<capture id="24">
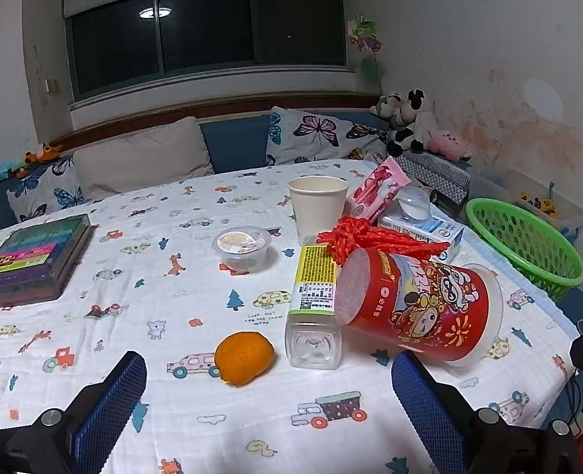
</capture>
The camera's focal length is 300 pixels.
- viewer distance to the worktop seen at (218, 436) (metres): 0.180
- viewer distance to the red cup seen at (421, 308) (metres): 0.180
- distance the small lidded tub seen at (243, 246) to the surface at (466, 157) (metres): 1.323
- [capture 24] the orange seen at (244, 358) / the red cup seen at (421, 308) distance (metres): 0.136
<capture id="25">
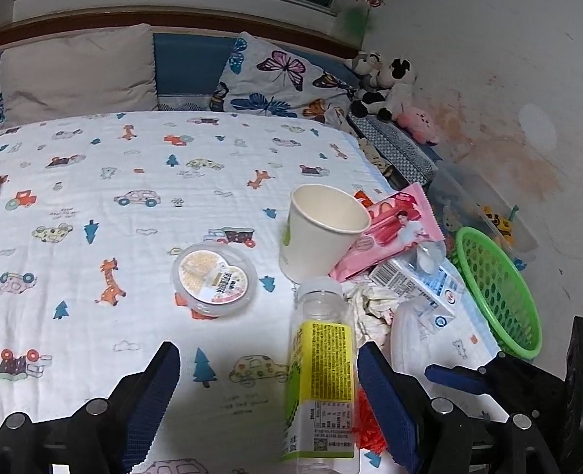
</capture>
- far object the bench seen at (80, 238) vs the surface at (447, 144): surface at (447, 144)
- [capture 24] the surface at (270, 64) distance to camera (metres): 1.970
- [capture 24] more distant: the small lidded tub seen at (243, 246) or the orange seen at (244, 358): small lidded tub
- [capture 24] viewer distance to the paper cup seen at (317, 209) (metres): 0.362
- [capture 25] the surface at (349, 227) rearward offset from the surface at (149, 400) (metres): 0.216
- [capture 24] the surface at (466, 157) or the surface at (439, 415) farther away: surface at (466, 157)
